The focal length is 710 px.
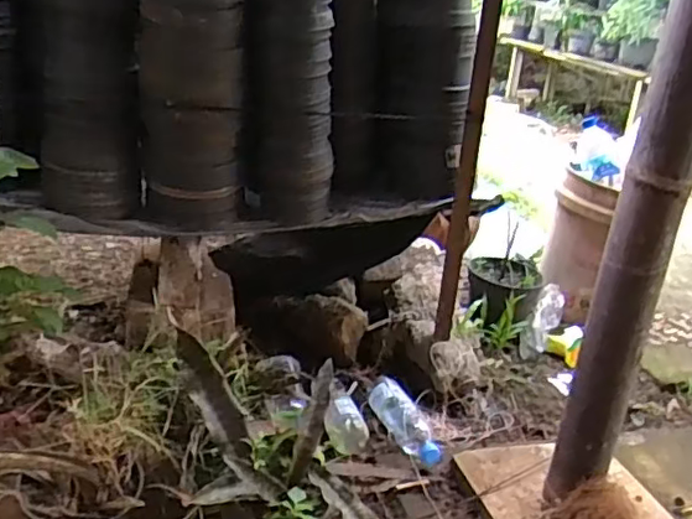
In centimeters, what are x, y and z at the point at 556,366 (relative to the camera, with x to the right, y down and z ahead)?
(47.8, 24.2, 159.4)

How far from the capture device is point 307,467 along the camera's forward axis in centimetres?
98.7

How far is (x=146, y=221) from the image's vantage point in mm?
1276

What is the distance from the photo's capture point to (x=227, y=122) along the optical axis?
1.21 m

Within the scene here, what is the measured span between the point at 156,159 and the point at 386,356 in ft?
2.07

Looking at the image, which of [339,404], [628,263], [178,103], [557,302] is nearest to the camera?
[628,263]

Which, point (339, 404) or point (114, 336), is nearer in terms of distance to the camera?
point (339, 404)

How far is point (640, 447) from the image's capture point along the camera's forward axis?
1360mm

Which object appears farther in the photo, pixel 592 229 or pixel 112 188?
pixel 592 229

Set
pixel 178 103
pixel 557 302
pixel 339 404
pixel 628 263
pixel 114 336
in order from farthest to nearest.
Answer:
pixel 557 302
pixel 114 336
pixel 339 404
pixel 178 103
pixel 628 263

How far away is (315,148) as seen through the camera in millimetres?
1234

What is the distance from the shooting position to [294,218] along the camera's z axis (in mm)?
1280

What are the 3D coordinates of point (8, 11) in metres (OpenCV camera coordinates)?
(-0.552, -0.405, 1.191)

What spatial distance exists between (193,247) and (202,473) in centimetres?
52.4

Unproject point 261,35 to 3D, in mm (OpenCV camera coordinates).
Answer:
(-139, -371, 1192)

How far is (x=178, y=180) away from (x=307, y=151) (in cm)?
22.3

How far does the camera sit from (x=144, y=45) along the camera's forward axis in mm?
1144

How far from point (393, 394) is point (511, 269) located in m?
0.61

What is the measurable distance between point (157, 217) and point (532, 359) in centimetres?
89.5

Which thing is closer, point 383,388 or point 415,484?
point 415,484

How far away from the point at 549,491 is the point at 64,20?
3.501ft

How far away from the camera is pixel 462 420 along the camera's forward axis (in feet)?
4.51

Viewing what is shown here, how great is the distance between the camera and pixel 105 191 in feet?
4.06
